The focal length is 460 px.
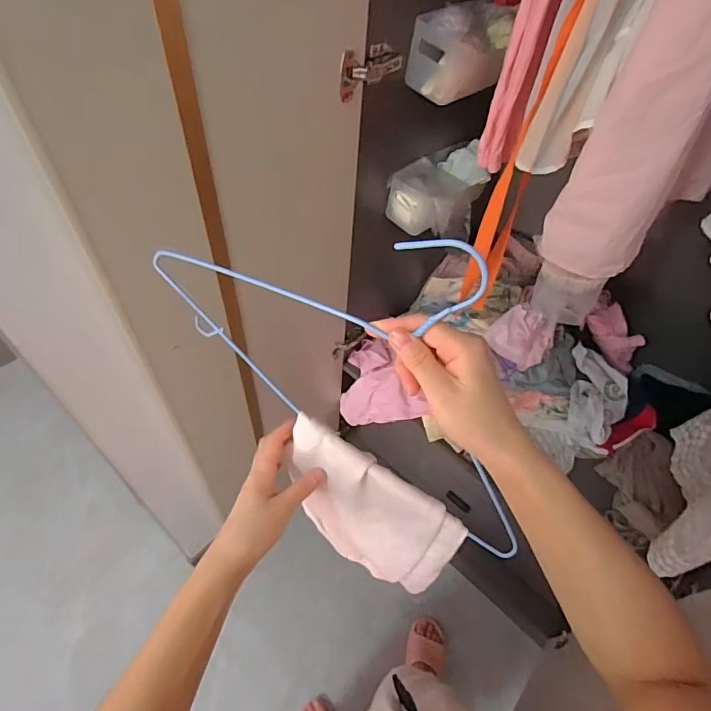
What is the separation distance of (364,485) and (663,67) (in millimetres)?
551

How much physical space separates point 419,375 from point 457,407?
36mm

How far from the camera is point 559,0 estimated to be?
53.4 cm

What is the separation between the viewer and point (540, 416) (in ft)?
3.42

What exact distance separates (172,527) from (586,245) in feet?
3.44

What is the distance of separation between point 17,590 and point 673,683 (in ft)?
5.56

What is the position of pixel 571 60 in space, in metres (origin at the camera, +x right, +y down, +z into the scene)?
(0.252, -0.344, 0.533)

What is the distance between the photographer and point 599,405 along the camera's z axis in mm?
1033

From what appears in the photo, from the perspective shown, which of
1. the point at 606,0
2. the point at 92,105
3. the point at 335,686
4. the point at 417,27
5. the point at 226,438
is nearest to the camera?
the point at 92,105

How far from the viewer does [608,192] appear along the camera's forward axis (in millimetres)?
586

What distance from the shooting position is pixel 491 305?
3.728 feet

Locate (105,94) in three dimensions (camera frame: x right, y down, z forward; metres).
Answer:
(-0.241, -0.252, 0.440)

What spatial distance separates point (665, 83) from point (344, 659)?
141.6 cm

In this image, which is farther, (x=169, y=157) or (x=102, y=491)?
(x=102, y=491)

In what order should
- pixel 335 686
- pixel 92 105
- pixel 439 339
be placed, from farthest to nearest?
1. pixel 335 686
2. pixel 92 105
3. pixel 439 339

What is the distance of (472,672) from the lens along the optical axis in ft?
4.10

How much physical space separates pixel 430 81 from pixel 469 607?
130.7 centimetres

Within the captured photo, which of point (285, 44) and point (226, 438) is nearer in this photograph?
point (285, 44)

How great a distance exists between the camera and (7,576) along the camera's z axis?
139.0 cm

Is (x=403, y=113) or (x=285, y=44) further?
(x=403, y=113)

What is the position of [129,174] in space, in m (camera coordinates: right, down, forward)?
(-0.249, -0.199, 0.503)

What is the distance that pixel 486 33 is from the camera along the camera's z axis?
71.9 cm

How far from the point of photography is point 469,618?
129.6cm
